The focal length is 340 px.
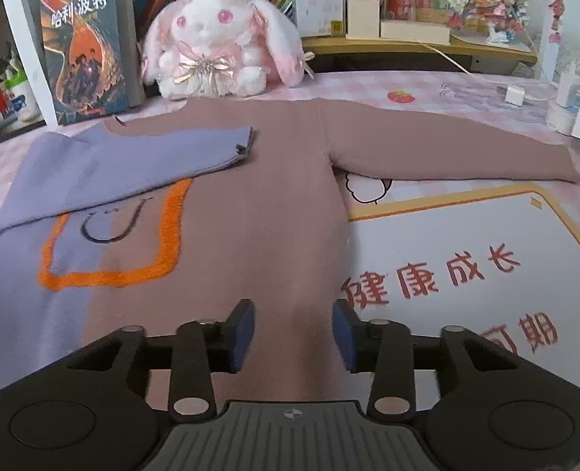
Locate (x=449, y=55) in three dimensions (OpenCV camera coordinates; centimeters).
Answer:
(29.1, -32.5, 51.0)

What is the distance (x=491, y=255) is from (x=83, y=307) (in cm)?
29.4

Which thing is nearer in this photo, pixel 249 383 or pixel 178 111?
pixel 249 383

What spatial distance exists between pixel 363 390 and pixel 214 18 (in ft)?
1.374

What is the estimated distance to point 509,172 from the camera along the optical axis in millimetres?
274

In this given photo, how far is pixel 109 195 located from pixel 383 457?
304mm

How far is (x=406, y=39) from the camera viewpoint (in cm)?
47.3

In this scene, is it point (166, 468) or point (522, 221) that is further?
point (522, 221)

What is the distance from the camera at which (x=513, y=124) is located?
1.160ft

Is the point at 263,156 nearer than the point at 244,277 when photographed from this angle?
No

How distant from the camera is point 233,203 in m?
0.265

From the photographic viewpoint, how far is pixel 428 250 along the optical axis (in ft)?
0.752

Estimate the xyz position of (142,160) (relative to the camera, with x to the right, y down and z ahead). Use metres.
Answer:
(-0.152, -0.077, 0.321)

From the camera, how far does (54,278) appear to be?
22.2 cm

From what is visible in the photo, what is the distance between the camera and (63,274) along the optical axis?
224 mm

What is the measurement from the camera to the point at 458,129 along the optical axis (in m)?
0.326

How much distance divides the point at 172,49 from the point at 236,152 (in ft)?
0.744
